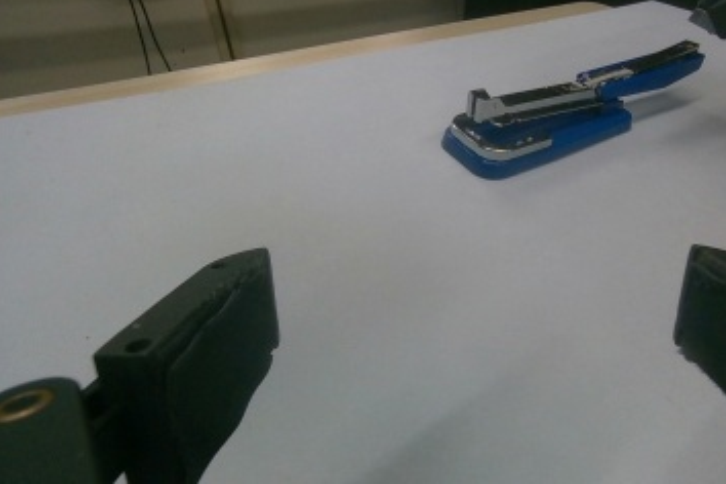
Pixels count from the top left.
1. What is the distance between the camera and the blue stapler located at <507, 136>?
~26.7 cm
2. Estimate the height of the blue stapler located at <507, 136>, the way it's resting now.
~3.6 cm
